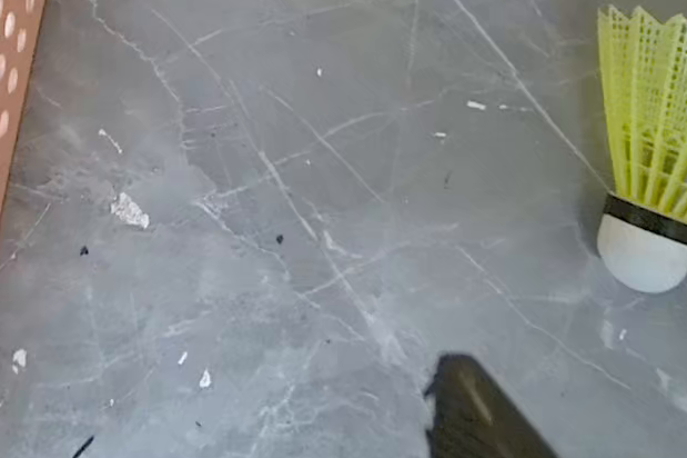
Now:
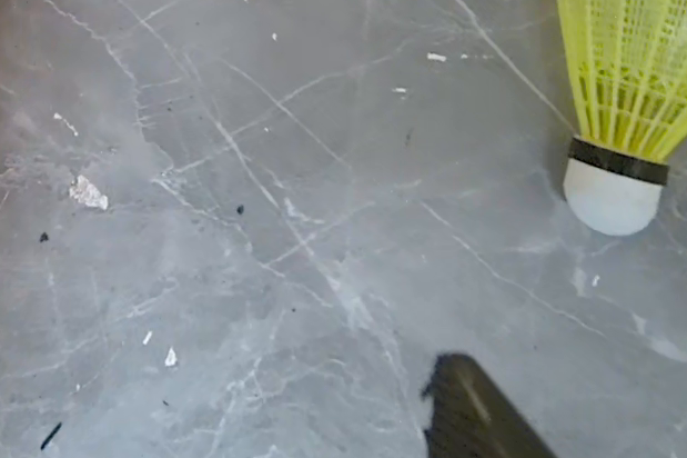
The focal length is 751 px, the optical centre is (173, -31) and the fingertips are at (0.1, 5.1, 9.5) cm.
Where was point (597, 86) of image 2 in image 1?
[639, 147]
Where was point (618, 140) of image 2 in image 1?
[655, 200]
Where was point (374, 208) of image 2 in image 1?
[411, 247]
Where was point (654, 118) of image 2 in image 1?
out of view
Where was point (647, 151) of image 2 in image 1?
[683, 213]
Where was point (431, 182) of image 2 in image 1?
[467, 227]
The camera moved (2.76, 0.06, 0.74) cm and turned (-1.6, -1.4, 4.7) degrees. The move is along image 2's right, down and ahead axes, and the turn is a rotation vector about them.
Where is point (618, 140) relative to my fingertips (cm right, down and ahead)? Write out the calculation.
Match in image 1: (655, 200)
Lens distortion: small
Without the rotation = (655, 200) rotated by (1.6, 1.4, -4.7) degrees = (694, 140)
Shift in x = 694 - 618 = 76 px
Pixels from centre = 694 - 173 = 521 px
Depth = (focal length * move right - pixels from centre * move ahead) / shift = (751 * 2.76 - 521 * 0.74) / 76 = (2072.76 - 385.54) / 76 = 1687.22 / 76 = 22.2 cm
Right of the camera ≈ 13.2 cm
Down from the camera ≈ 4.7 cm
Offset = (right, down, depth) - fingertips = (13.2, 4.7, 22.2) - (0.1, 5.1, 9.5) = (13.1, -0.4, 12.7) cm
Between the fingers? no
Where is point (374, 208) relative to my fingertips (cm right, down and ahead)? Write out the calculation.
Match in image 1: (411, 247)
Lens distortion: small
Without the rotation = (411, 247) rotated by (1.6, 1.4, -4.7) degrees = (450, 205)
Shift in x = 450 - 374 = 76 px
Pixels from centre = 450 - 173 = 277 px
Depth = (focal length * move right - pixels from centre * move ahead) / shift = (751 * 2.76 - 277 * 0.74) / 76 = (2072.76 - 204.98) / 76 = 1867.78 / 76 = 24.6 cm
Right of the camera ≈ 6.5 cm
Down from the camera ≈ 7.3 cm
Offset = (right, down, depth) - fingertips = (6.5, 7.3, 24.6) - (0.1, 5.1, 9.5) = (6.4, 2.2, 15.1) cm
Between the fingers? no
